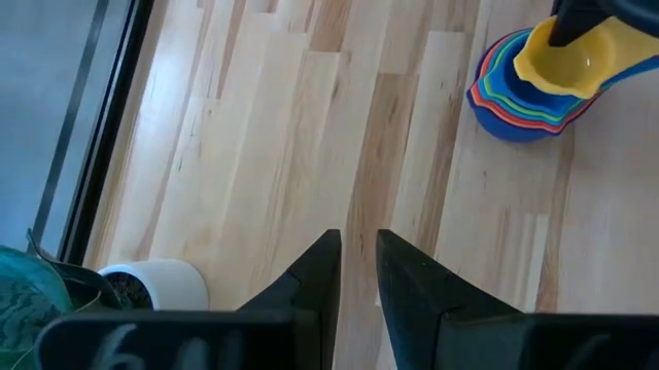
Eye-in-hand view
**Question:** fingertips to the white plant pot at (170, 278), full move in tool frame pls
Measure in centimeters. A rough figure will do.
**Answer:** left 17 centimetres / down 14 centimetres / forward 18 centimetres

